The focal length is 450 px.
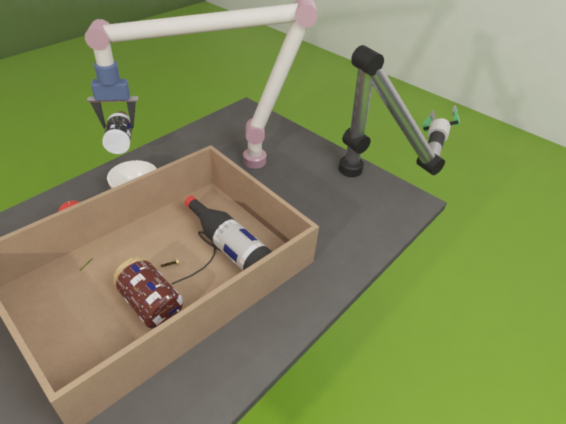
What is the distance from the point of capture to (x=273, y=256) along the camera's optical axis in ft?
3.092

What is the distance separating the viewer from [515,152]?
2639 millimetres

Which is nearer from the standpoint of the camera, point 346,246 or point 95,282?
point 95,282

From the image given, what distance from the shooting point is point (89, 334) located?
0.914m

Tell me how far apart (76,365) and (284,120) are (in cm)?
100.0

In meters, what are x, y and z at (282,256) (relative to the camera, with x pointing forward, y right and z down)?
(0.969, -0.001, 0.094)

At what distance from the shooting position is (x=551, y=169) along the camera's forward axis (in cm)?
253.7

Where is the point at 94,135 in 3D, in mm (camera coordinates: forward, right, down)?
(2496, -1035, -421)

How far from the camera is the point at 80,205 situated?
3.330 feet

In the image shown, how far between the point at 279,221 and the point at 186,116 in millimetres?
1781

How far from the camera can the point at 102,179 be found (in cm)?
127.1

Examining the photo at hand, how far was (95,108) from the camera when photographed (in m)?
1.203

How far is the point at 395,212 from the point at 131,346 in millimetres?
774

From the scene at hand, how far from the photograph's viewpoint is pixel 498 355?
1.655 metres

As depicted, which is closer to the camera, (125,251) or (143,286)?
(143,286)

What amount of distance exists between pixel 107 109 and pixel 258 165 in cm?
172.9

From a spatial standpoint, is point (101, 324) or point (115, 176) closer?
point (101, 324)

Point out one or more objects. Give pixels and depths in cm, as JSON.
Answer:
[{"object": "jar", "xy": [147, 291], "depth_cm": 89.6}, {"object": "bottle", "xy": [117, 133], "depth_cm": 119.3}]
